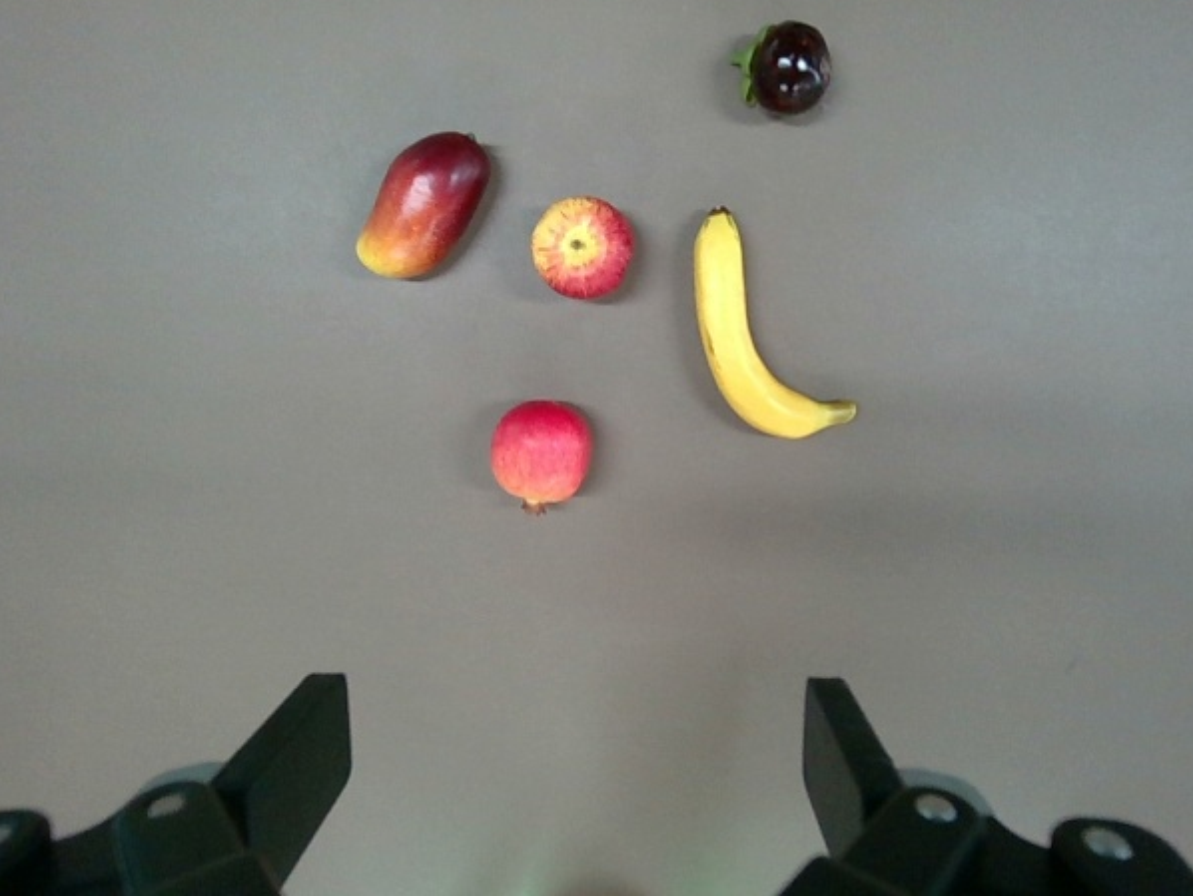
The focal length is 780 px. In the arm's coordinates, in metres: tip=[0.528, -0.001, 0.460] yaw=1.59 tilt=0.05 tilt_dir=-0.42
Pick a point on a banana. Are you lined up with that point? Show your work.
Banana: at (781, 412)
Going straight down, the gripper lands at: (625, 426)
Error right in the image ≈ 0.119 m
Error up in the image ≈ 0.015 m
Image right, in the arm's axes = (cos(yaw), sin(yaw)) = (cos(1.59), sin(1.59)) = (-0.019, 1.000)
Image up, in the arm's axes = (-sin(yaw), cos(yaw)) = (-1.000, -0.019)
Move = error right × image right + error up × image up = 0.119 × (-0.019, 1.000) + 0.015 × (-1.000, -0.019) = (-0.017, 0.119) m
New position = tip + move = (0.528, -0.001) + (-0.017, 0.119) = (0.511, 0.118) m
Distance to move = √((-0.017)² + 0.119²) = 0.120 m
Lined up (within 0.02 m)? 0.120 ≥ 0.02, so no
